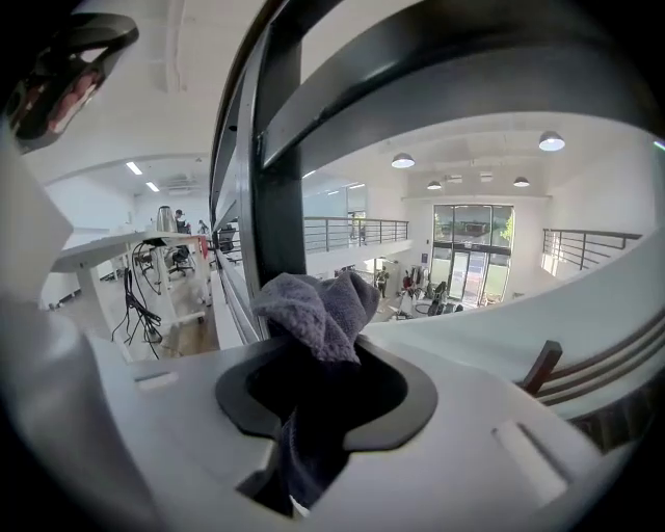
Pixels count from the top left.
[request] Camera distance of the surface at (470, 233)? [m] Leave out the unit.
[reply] 5.14
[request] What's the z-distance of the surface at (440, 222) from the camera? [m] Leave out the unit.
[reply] 5.97
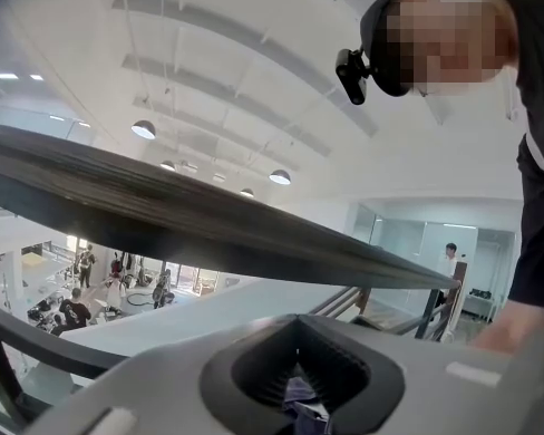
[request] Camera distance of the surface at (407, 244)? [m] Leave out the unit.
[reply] 3.50
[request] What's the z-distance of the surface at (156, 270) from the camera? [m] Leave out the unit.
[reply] 6.44
